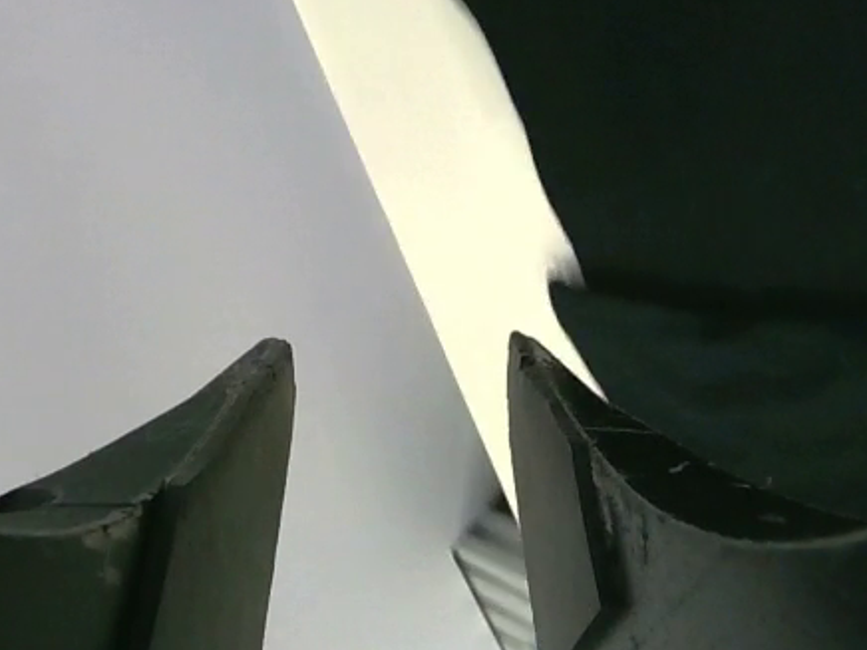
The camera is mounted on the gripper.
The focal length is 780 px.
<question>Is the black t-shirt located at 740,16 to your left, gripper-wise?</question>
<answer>Nope.</answer>
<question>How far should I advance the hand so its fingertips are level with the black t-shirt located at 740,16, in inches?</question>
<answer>1.8 in.</answer>
